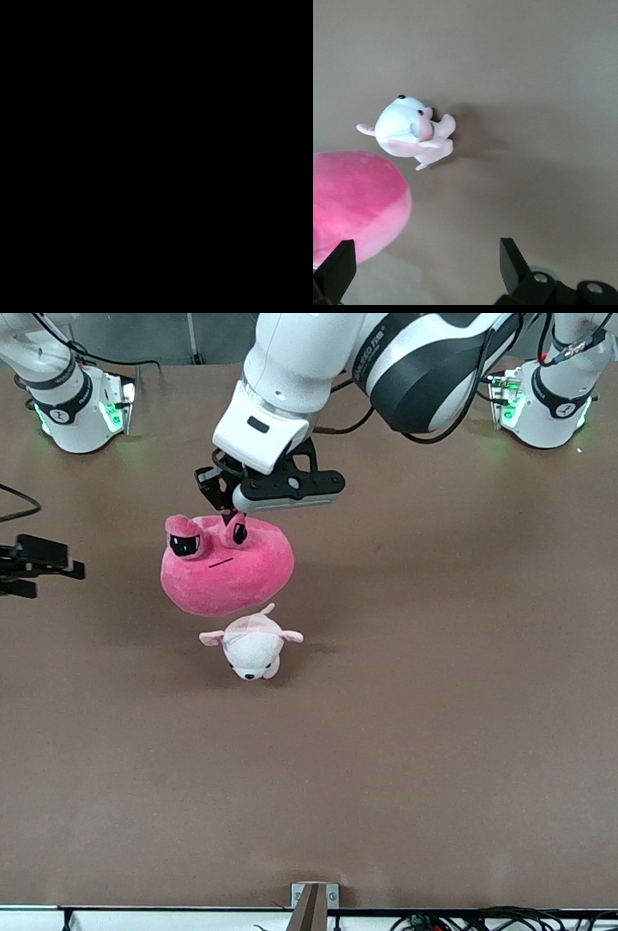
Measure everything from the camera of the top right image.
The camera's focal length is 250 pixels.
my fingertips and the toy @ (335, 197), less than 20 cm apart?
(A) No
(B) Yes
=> B
